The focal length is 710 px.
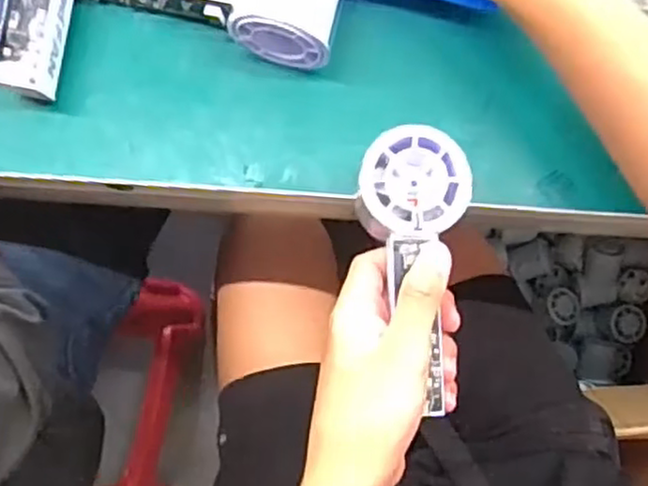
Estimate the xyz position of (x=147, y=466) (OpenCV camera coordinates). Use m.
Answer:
(-0.243, 0.318, 1.023)

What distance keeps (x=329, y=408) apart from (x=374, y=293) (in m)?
0.067

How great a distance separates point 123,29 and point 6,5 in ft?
0.206

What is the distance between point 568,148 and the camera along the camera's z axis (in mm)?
418

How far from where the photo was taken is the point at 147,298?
43.36 inches

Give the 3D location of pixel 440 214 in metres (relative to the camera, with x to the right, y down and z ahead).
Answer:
(0.062, -0.014, 0.366)

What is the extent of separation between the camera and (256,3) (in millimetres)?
414

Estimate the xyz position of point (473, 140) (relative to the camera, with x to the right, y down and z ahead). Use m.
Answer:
(0.095, -0.063, 0.436)

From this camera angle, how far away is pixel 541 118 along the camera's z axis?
420 mm

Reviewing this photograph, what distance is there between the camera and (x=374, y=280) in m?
0.385

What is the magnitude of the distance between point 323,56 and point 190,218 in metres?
0.718

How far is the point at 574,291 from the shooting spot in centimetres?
103.4

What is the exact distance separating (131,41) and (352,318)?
0.227 m

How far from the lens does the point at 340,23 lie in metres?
0.437

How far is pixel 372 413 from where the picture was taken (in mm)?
336

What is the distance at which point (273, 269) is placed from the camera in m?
0.666
